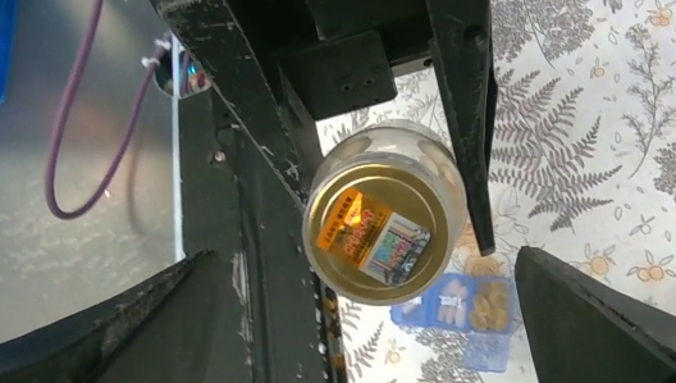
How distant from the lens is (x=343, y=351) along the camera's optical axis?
427 millimetres

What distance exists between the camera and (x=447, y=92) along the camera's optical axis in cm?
18.4

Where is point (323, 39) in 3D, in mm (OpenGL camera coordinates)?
(-5, 56, -204)

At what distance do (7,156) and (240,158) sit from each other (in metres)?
0.299

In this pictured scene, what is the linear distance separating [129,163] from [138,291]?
484mm

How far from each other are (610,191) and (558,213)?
40mm

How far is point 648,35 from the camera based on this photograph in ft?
1.391

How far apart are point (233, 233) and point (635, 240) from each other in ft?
1.054

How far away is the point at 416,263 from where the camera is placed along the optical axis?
14.6 cm

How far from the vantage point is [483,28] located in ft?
0.571

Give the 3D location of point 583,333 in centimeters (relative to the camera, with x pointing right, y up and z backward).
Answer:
(4.6, -2.7, -10.1)

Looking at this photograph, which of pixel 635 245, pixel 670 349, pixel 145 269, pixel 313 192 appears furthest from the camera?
pixel 145 269

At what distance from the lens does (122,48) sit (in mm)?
624

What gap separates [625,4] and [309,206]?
41.0 centimetres

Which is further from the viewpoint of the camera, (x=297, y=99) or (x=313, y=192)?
(x=297, y=99)

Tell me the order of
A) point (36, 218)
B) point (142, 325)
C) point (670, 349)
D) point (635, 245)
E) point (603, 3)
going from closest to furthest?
point (670, 349), point (142, 325), point (635, 245), point (603, 3), point (36, 218)

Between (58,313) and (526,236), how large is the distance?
429mm

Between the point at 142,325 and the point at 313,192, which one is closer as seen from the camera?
the point at 142,325

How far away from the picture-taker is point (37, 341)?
9.0 centimetres

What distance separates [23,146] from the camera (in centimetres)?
62.7

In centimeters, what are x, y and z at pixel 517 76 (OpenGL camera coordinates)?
(15.0, 9.6, -45.1)

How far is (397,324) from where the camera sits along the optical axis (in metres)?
0.415

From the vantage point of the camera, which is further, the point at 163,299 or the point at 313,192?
the point at 313,192
